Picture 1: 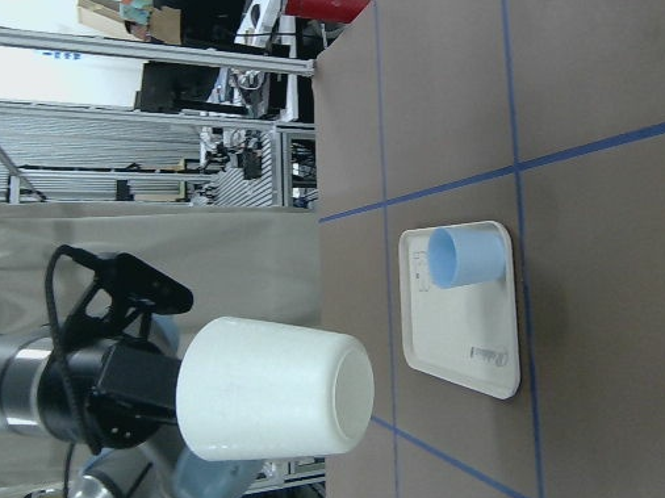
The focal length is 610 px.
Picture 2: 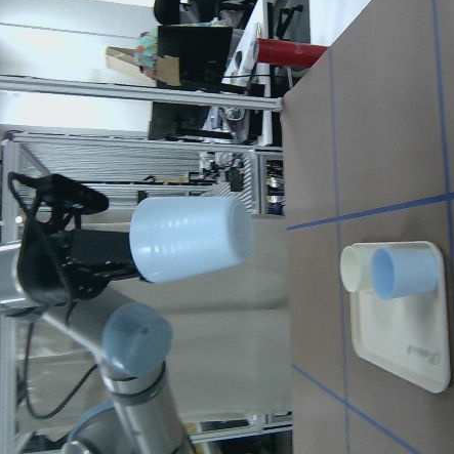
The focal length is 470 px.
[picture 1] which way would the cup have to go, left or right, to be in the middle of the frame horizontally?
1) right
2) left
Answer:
2
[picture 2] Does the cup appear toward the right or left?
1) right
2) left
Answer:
1
